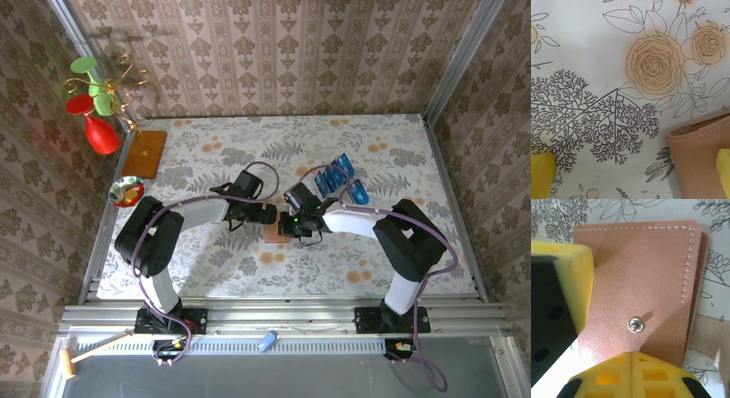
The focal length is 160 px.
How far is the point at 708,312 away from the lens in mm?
84

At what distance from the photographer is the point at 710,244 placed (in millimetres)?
77

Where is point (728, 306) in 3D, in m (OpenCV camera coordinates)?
(0.048, 0.004, 0.079)

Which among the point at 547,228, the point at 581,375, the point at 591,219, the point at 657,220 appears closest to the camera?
the point at 581,375

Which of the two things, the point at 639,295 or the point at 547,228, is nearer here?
the point at 639,295

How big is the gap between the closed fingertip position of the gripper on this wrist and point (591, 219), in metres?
0.093

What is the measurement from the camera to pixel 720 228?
0.074 m

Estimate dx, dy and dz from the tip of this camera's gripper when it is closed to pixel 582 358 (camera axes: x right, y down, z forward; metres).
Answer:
(-0.035, 0.008, 0.023)

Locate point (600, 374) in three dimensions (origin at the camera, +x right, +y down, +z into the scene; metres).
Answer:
(-0.013, 0.033, 0.070)

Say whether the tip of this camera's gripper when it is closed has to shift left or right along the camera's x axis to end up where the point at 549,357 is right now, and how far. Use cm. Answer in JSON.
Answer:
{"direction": "left", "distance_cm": 3.2}

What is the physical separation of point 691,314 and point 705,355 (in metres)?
0.025

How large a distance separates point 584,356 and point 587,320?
2.9 centimetres

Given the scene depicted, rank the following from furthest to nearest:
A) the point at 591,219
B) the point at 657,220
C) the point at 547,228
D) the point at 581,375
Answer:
1. the point at 547,228
2. the point at 591,219
3. the point at 657,220
4. the point at 581,375

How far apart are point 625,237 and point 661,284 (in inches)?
1.18

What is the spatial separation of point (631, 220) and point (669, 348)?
7.5 cm

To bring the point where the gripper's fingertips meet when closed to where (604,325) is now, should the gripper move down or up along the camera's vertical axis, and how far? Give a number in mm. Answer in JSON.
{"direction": "up", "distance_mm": 19}

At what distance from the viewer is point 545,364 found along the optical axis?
2.45 inches

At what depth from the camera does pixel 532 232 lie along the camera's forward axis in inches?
5.52

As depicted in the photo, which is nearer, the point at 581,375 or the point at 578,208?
the point at 581,375

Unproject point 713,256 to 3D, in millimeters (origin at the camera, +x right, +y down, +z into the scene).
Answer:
(40, -20, 77)

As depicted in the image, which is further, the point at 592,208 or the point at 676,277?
the point at 592,208

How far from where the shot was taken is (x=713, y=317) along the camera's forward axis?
83 millimetres

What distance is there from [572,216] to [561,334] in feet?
0.298

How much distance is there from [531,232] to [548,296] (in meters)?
0.123

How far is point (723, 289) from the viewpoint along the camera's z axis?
0.078 metres

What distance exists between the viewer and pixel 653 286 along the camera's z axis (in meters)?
0.081

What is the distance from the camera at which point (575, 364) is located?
0.149 metres
